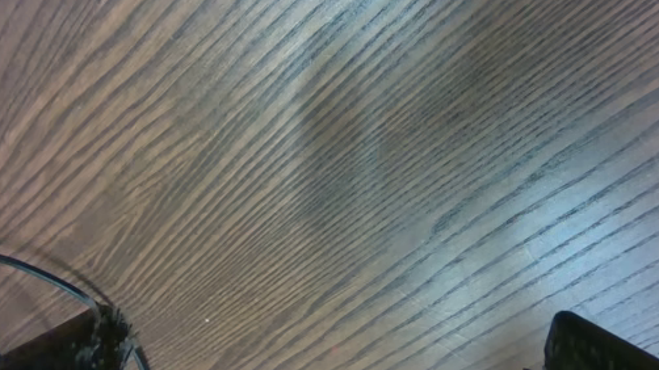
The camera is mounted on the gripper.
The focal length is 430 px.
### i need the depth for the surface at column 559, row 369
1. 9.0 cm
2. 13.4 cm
1.

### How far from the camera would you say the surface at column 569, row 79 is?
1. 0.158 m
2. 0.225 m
1.

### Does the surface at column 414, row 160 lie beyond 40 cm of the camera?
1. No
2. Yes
1.

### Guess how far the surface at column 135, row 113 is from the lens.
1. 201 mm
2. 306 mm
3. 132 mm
1.

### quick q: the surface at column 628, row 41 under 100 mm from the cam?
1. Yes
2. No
2.

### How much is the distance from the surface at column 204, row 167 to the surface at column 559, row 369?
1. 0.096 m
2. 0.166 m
2.

